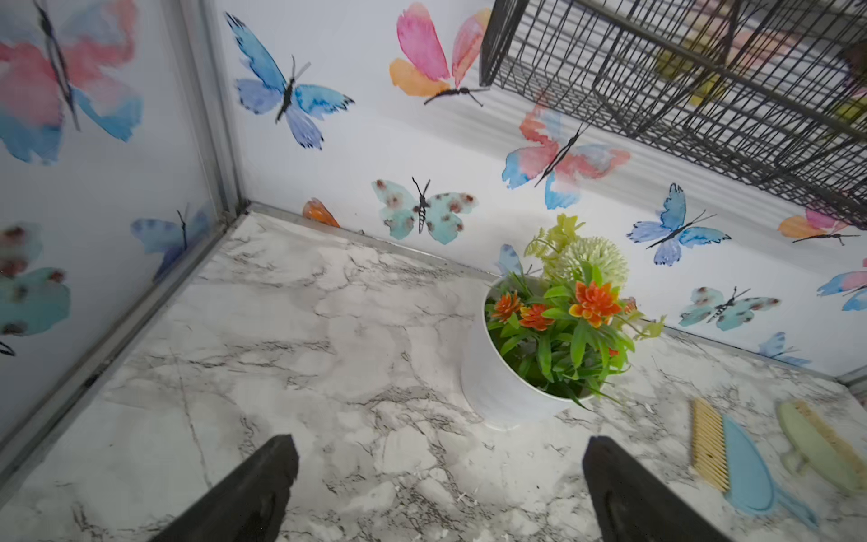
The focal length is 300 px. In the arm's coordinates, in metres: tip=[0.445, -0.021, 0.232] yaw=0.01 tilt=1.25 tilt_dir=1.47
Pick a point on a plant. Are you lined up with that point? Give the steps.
Plant: at (497, 390)
Where the gripper would land if it went straight down: (354, 533)
Gap right in the image ~ 0.099 m
Gap up in the image ~ 0.087 m
Image right, in the arm's axes = (cos(yaw), sin(yaw)) = (cos(0.01), sin(0.01)) = (1.000, 0.010)
Image up, in the arm's axes = (-sin(yaw), cos(yaw)) = (-0.010, 1.000)
Move = gap right * image right + gap up * image up = 0.099 * (1.000, 0.010) + 0.087 * (-0.010, 1.000) = (0.098, 0.088) m
New position = tip + move = (0.445, -0.021) + (0.098, 0.088) = (0.543, 0.067) m
Distance to move = sqrt(0.098**2 + 0.088**2) = 0.132 m
Lined up (within 0.02 m)? 0.132 >= 0.02, so no
